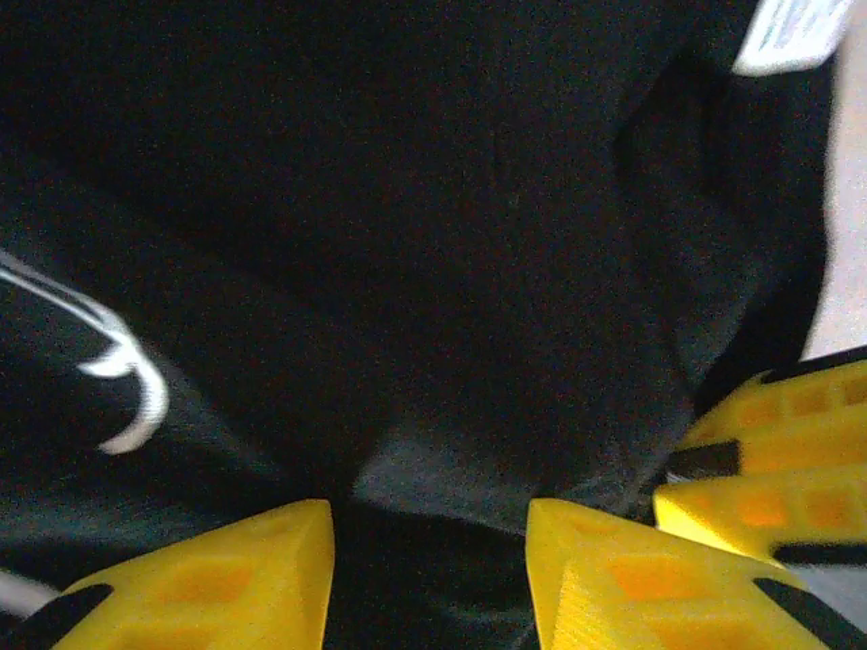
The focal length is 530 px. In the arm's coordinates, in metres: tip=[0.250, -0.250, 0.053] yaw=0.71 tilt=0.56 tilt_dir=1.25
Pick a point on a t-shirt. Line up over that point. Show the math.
T-shirt: pixel (447, 244)
Where the gripper would land: (409, 507)
Gap right in the picture ≈ 0.008 m
Gap up in the picture ≈ 0.049 m
Picture right, in the arm's axes = (cos(yaw), sin(yaw)) = (cos(0.71), sin(0.71)) = (0.758, 0.652)
Picture up, in the arm's axes = (-sin(yaw), cos(yaw)) = (-0.652, 0.758)
Move = gap right · picture right + gap up · picture up = 0.008 · (0.758, 0.652) + 0.049 · (-0.652, 0.758) = (-0.026, 0.042) m
New position = tip + move = (0.250, -0.250) + (-0.026, 0.042) = (0.224, -0.208) m
Length of the move = √((-0.026)² + 0.042²) = 0.049 m
Lined up to begin with (within 0.02 m)? 0.049 ≥ 0.02, so no
